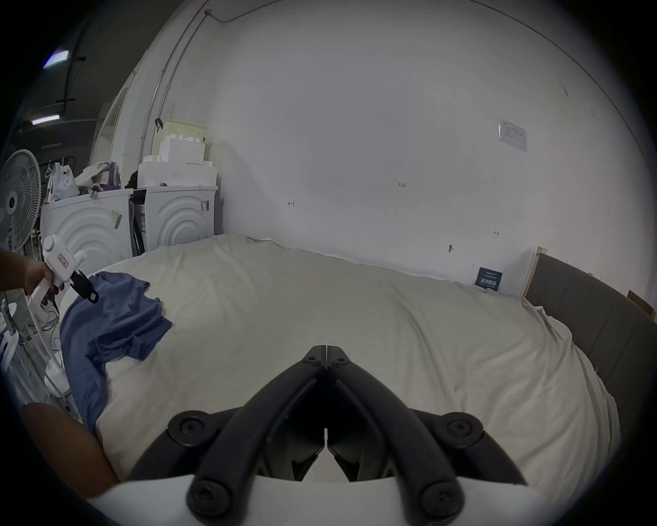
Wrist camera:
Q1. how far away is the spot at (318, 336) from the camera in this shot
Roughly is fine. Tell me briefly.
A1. I'd say 17 inches.

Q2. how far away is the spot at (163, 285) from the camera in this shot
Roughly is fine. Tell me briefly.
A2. I'd say 19 inches.

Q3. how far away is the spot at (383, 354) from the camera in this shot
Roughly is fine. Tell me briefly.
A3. I'd say 15 inches.

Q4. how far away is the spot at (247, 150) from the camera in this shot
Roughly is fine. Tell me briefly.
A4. I'd say 46 inches.

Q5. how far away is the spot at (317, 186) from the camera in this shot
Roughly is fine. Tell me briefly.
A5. I'd say 43 inches.

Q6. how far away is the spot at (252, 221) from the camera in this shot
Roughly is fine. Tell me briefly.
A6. I'd say 51 inches.

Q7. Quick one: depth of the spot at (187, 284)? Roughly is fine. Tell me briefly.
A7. It's about 21 inches away.

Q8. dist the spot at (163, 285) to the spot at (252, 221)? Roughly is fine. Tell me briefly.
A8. Just about 35 inches.

